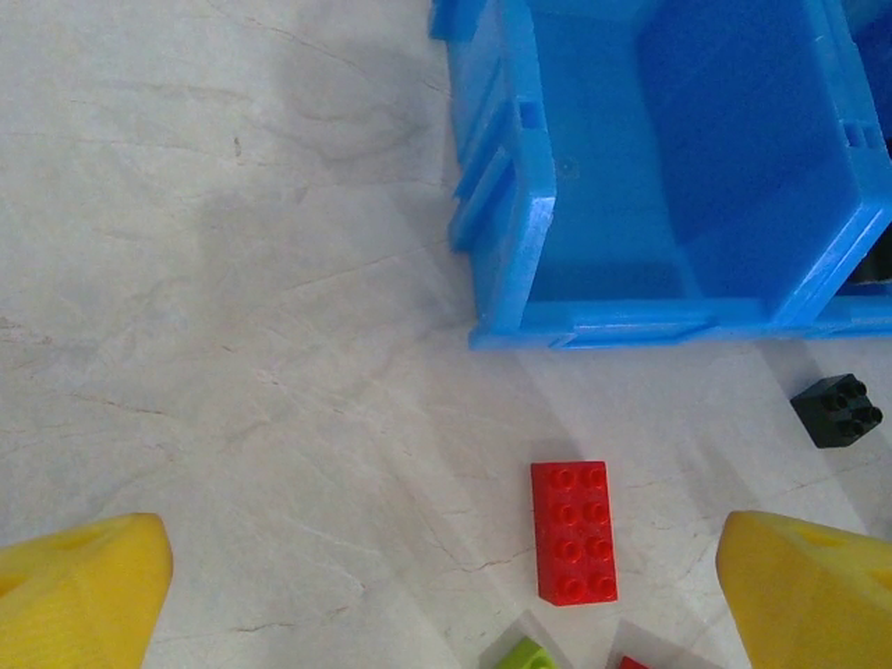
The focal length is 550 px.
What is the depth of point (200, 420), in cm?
24.8
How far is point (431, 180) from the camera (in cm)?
30.3
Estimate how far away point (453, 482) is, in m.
0.265
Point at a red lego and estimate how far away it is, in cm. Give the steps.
Position in the image: (572, 501)
Edge pixels: (567, 463), (579, 603)
Size in the image = √((579 - 567)² + (603 - 463)²) = 141 px
Physical size ≈ 6.1 cm
Distance from the camera = focal length · physical size / size in the image = 550 · 6.1 / 141 = 23.8 cm
